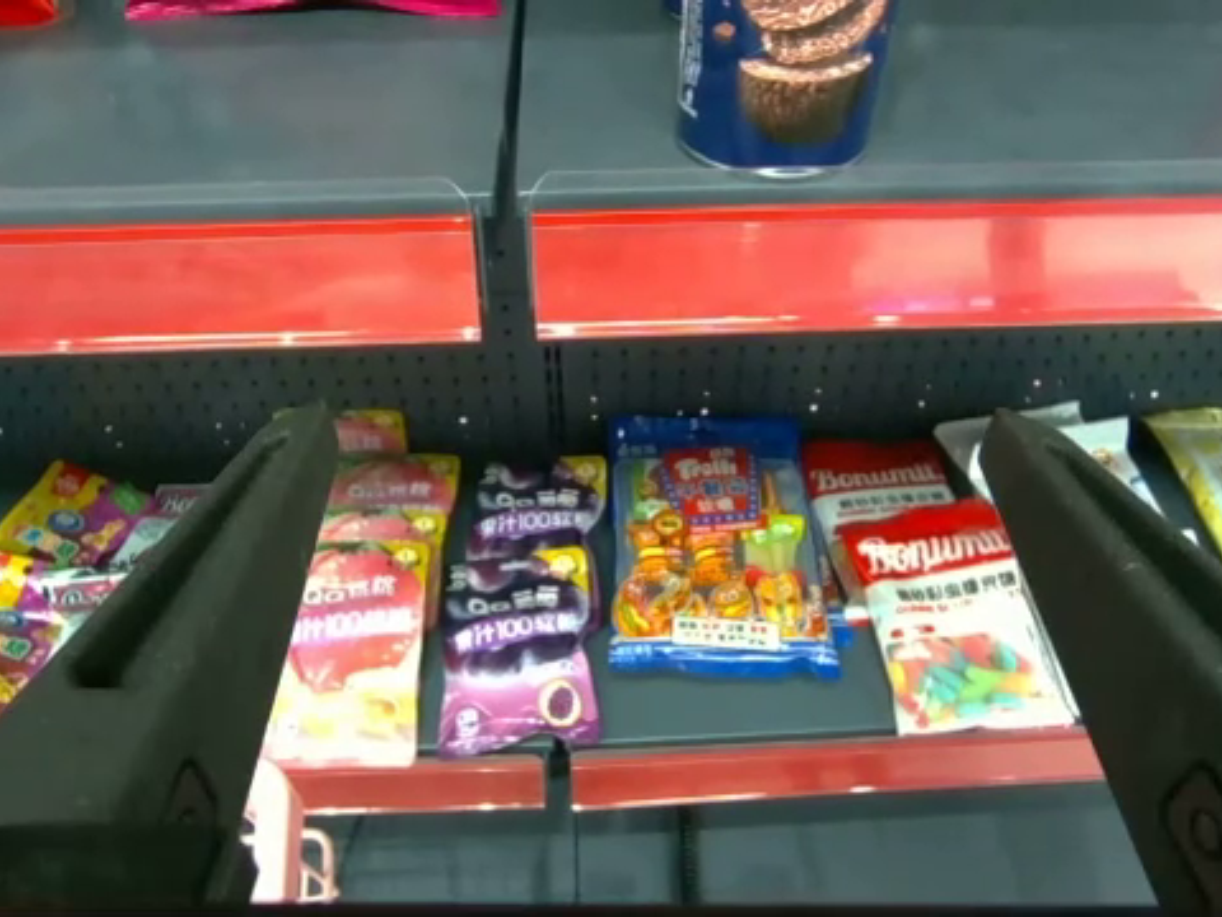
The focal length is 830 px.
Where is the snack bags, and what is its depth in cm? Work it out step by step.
Location: (719, 548)
Edge pixels: (615, 546), (822, 548)
Size in pixels = sqrt((822 - 615)**2 + (548 - 546)**2) = 207 px
Actual size ~ 16.0 cm
Depth = focal length * actual size / size in pixels = 830 * 16.0 / 207 = 64.2 cm
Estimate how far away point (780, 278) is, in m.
0.256
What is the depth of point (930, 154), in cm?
25.9
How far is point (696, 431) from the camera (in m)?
0.706
